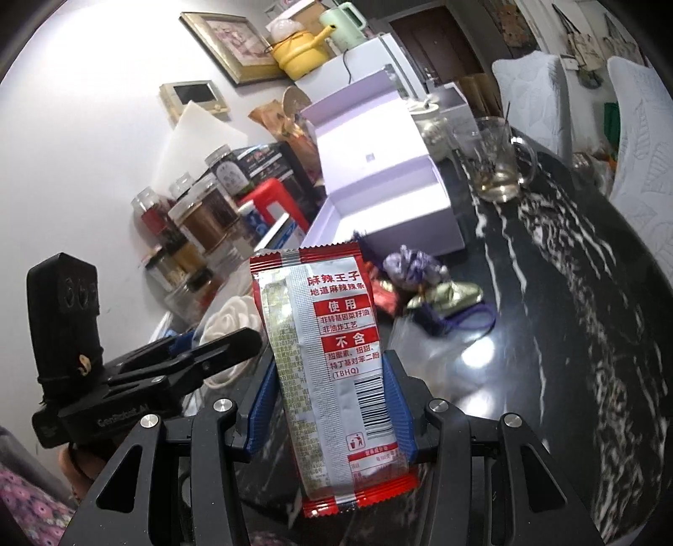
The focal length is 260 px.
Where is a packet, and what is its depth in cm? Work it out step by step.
Pixel: (327, 361)
Opposite edges: (280, 387), (382, 364)
Size in pixels = √((382 - 280)² + (387 - 364)²) = 105 px
True size ≈ 4.5 cm
Distance = focal length · true size / size in pixels = 260 · 4.5 / 105 = 11.1 cm
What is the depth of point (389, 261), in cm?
26.1
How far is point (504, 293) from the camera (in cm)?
20.7
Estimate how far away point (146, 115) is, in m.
0.440
